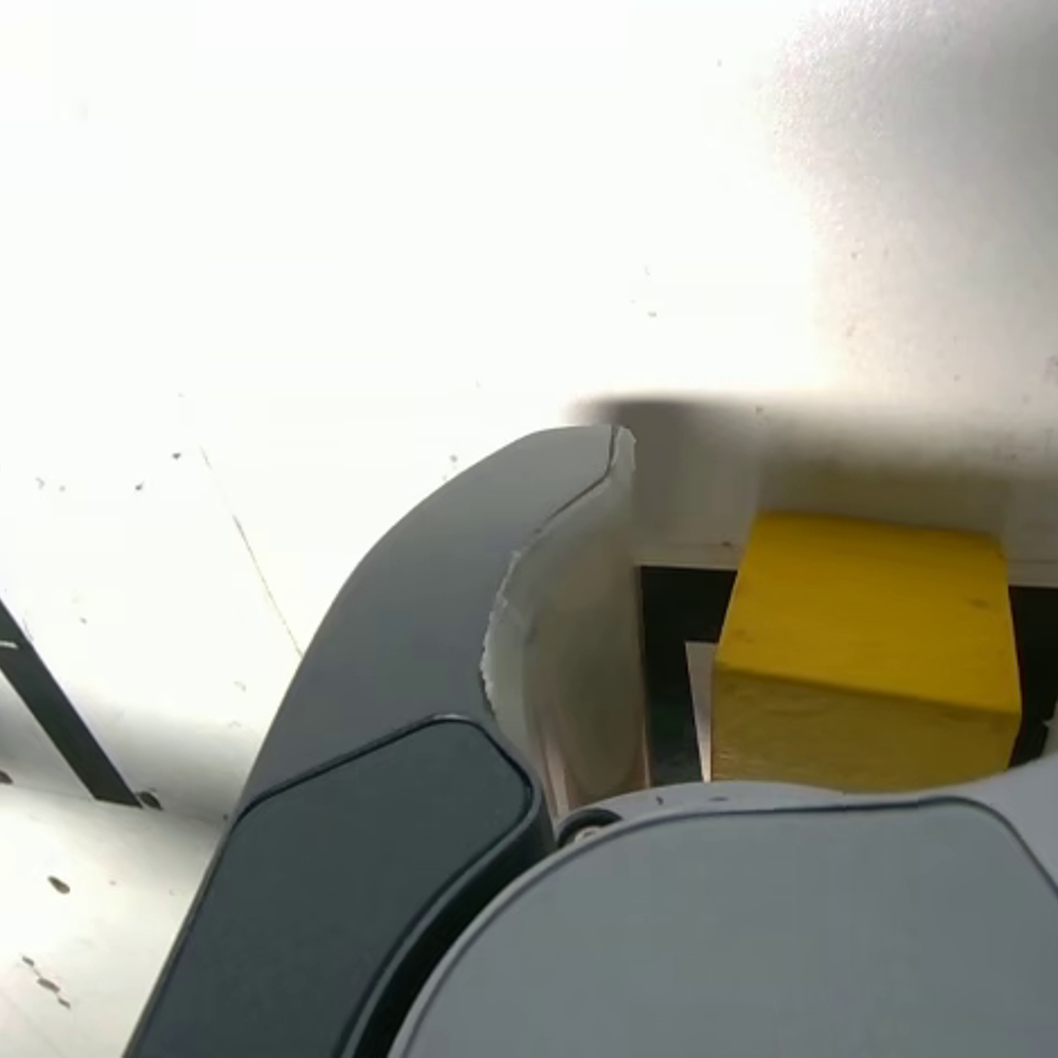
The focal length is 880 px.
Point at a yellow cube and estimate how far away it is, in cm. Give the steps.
Position in the image: (867, 646)
Opposite edges: (721, 642), (1015, 671)
Size in the image = sqrt((1015 - 721)**2 + (671 - 642)**2) = 295 px
Real size ~ 3.9 cm
Depth = focal length * real size / size in the image = 880 * 3.9 / 295 = 11.6 cm
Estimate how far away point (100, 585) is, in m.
0.218
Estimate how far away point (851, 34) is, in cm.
11.0
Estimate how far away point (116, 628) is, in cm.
22.7
